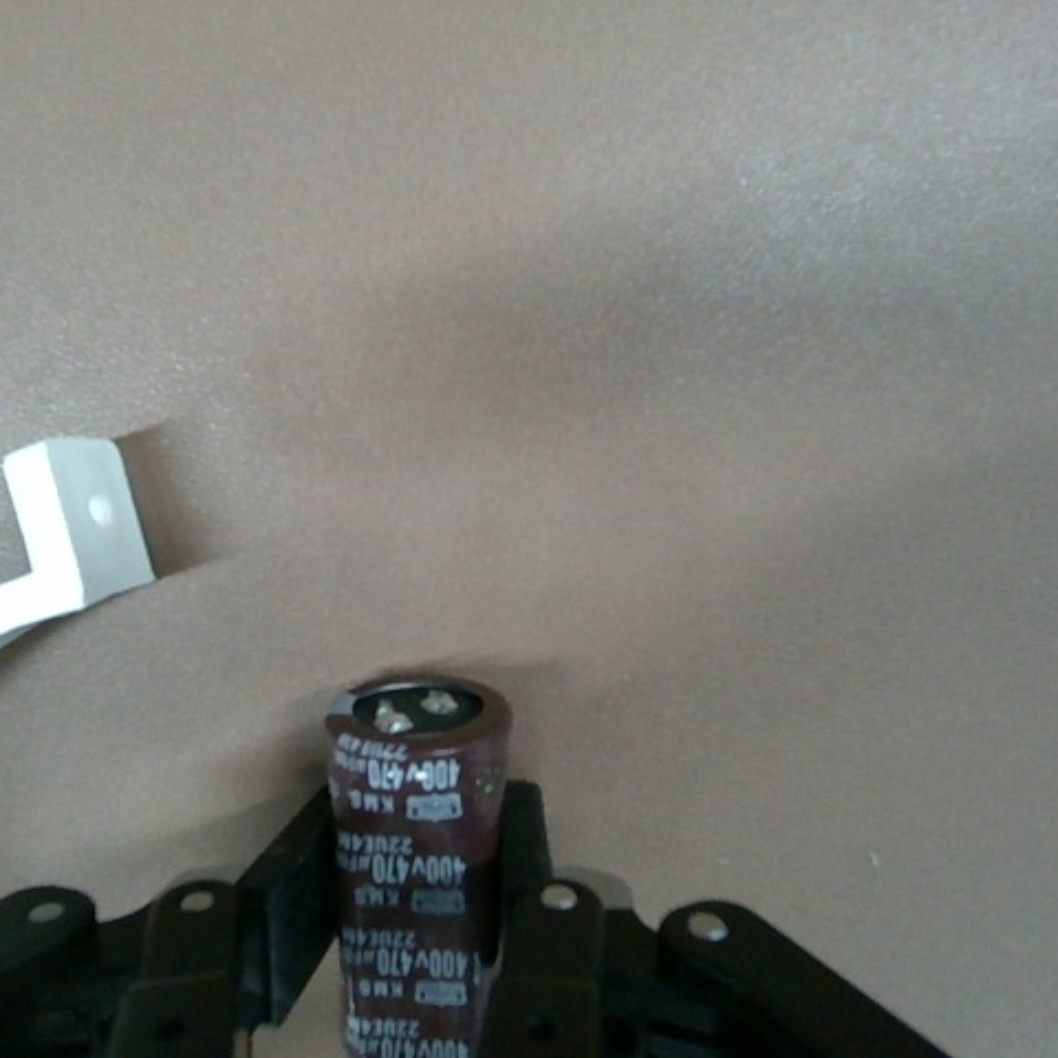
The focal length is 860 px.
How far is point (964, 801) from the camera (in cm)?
16.0
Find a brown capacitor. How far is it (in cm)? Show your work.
Location: (417, 847)
Edge pixels: (338, 866), (497, 866)
Size in the image = 497 − 338 = 159 px
True size ≈ 2.4 cm
Distance = focal length × true size ÷ size in the image = 860 × 2.4 ÷ 159 = 13.0 cm
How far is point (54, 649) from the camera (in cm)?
15.0
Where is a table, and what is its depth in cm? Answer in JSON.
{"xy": [688, 331], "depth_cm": 14.5}
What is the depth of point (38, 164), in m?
0.138
